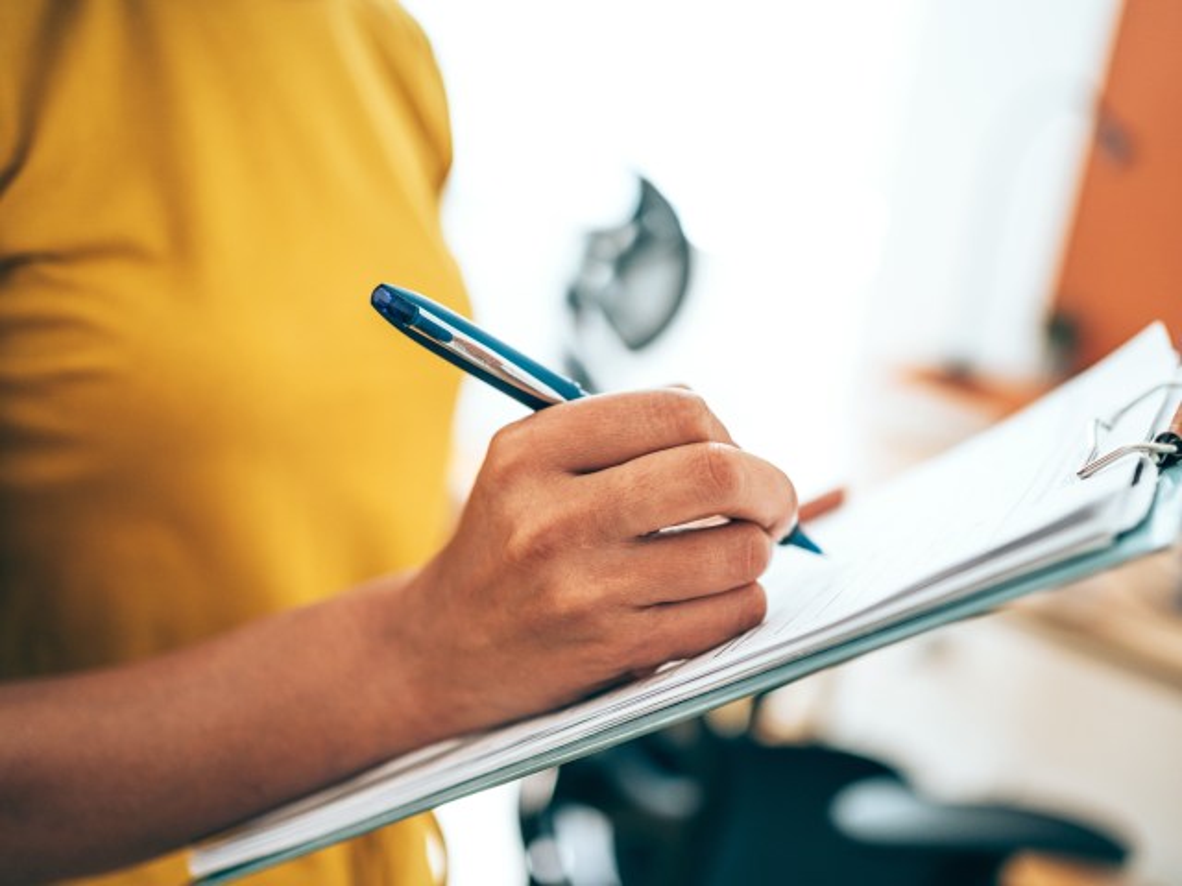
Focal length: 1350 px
Please report the distance between the lens and the blue pen @ (488, 357).
36.5 centimeters.
Please report the distance between the lens and the pen clip @ (481, 357).
36.5 centimeters.
Please report the distance between the lens and the spot at (63, 227).
42.1 centimeters.
Please report the distance between the lens and the spot at (510, 706).
39.0 centimeters.
Please report the distance between the lens and the spot at (759, 534).
36.2 centimeters.
Please report the distance between the lens and the spot at (106, 264).
42.9 centimeters.
If you stretched a string from the pen clip @ (481, 357) straight to the spot at (759, 534), how long would it be?
8.9 centimeters.
how far the spot at (63, 227) from the blue pen @ (488, 357)
15.4 centimeters.
